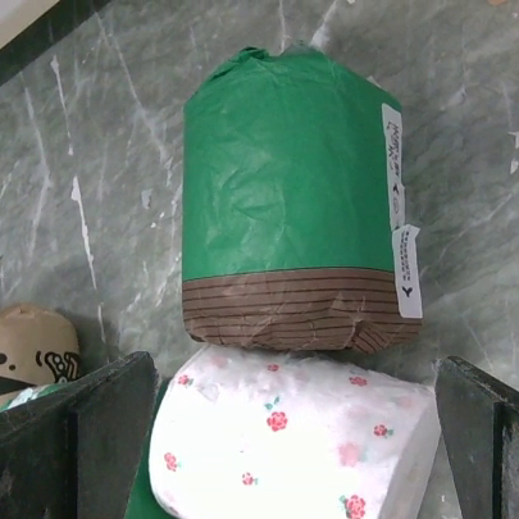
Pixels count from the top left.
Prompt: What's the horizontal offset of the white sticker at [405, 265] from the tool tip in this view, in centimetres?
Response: right 4.7 centimetres

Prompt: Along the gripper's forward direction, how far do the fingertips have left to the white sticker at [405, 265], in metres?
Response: approx. 0.088 metres

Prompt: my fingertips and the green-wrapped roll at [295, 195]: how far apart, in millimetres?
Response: approx. 94 millimetres

